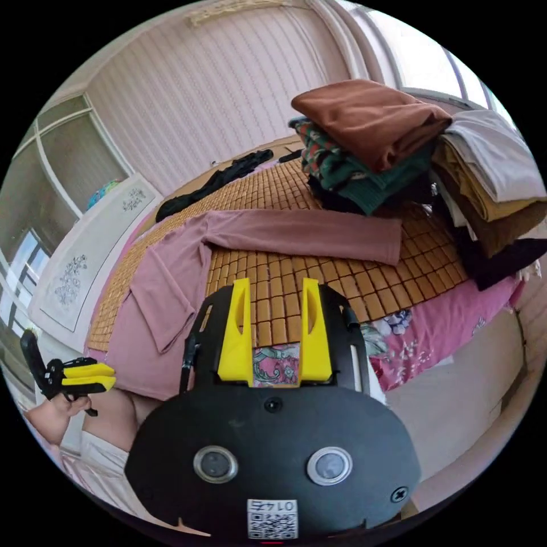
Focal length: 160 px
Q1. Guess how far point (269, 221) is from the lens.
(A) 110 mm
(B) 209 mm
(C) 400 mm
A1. (C)

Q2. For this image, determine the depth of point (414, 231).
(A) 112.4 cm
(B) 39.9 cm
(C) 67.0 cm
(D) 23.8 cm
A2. (D)

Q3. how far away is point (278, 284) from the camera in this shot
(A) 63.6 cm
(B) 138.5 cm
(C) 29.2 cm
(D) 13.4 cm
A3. (C)

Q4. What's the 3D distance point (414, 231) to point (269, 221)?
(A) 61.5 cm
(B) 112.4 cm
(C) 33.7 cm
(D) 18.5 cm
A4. (C)

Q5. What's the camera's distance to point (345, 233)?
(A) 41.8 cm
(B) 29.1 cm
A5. (B)

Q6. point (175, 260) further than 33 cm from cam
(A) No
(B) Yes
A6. (B)

